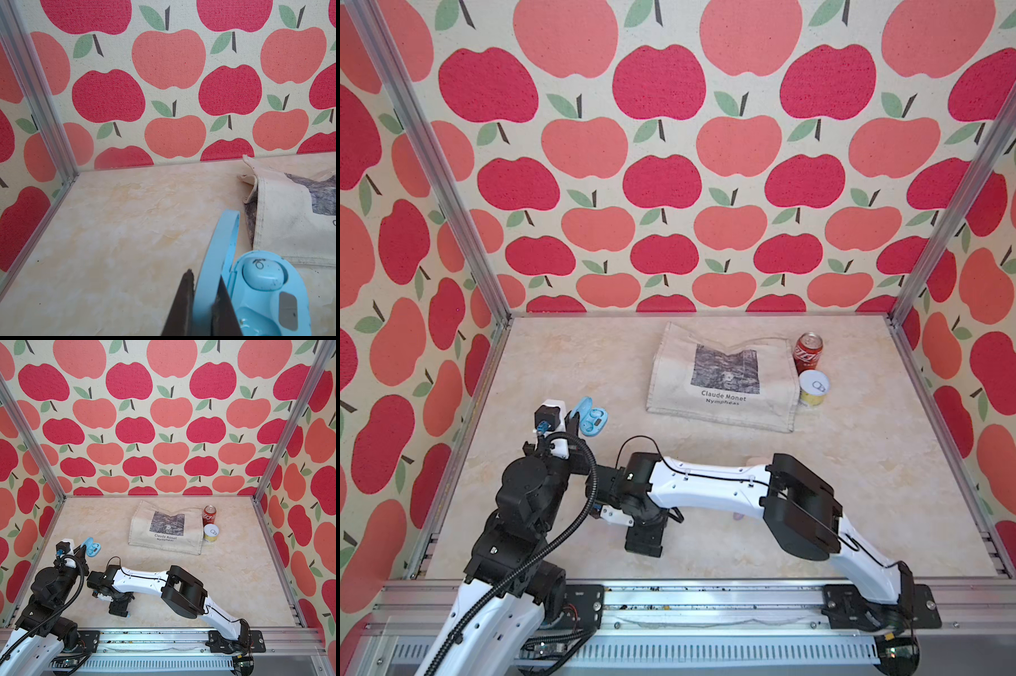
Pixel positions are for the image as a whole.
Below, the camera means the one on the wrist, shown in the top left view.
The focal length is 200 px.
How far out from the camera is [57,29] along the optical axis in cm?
51.7

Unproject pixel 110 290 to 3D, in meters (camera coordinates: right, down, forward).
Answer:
(-0.088, 0.185, 0.349)

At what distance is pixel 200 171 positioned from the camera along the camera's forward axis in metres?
0.58

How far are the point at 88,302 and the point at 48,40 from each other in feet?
1.75

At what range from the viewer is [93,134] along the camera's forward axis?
0.64 meters

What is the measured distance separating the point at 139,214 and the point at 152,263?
12.8cm

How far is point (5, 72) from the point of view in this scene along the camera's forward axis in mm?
512

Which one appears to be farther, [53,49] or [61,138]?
[61,138]

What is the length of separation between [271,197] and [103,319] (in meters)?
0.31

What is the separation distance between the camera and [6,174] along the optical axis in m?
0.50

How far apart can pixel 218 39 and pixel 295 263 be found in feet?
1.67

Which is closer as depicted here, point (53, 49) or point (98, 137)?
point (53, 49)

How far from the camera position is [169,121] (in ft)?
2.01

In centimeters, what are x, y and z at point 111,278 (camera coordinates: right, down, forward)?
(-9.1, 17.4, 36.5)

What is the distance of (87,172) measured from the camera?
0.65 meters

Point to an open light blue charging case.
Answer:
(285, 302)

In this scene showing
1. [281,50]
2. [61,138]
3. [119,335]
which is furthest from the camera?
[61,138]

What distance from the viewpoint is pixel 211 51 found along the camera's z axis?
520mm
